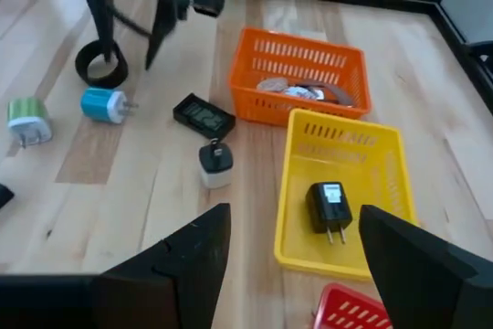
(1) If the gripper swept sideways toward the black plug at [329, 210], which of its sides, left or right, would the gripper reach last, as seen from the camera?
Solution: right
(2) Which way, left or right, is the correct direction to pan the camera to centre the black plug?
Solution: right
